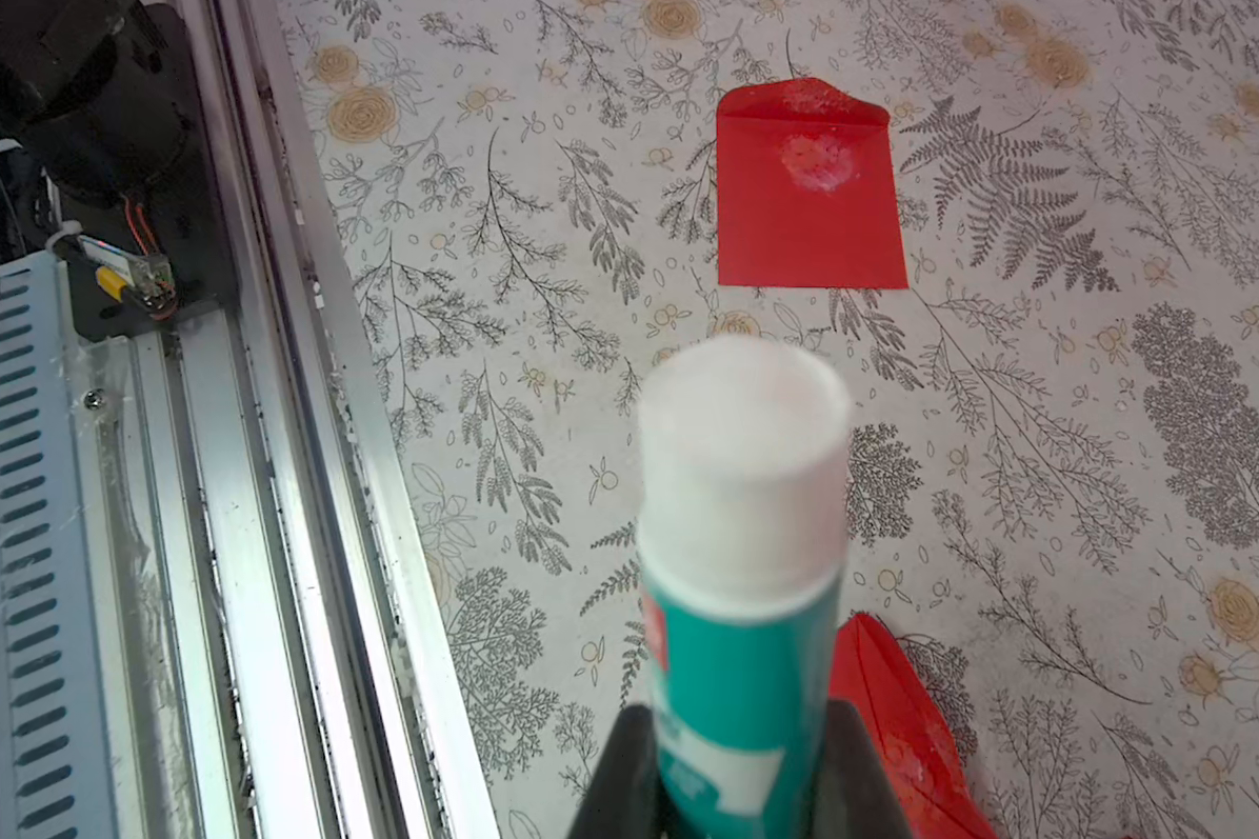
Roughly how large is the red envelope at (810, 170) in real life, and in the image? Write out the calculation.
Physical size ≈ 11.3 cm
Edge pixels: (809, 78), (812, 286)
Apparent size = √((812 - 809)² + (286 - 78)²) = 208 px
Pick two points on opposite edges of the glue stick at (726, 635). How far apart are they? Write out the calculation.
Physical size ≈ 1.8 cm
Edge pixels: (646, 632), (832, 639)
Apparent size = √((832 - 646)² + (639 - 632)²) = 186 px
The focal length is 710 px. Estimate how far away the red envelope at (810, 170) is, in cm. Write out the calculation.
Distance from the camera = focal length · physical size / apparent size = 710 · 11.3 / 208 = 38.6 cm
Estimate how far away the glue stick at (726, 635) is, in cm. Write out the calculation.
Distance from the camera = focal length · physical size / apparent size = 710 · 1.8 / 186 = 6.9 cm
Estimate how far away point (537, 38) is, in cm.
43.9
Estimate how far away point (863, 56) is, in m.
0.46
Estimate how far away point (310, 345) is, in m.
0.35
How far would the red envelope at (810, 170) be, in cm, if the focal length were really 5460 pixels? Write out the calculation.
Distance from the camera = focal length · physical size / apparent size = 5460 · 11.3 / 208 = 296.6 cm
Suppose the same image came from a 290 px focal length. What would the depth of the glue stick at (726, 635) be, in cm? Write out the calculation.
Distance from the camera = focal length · physical size / apparent size = 290 · 1.8 / 186 = 2.8 cm
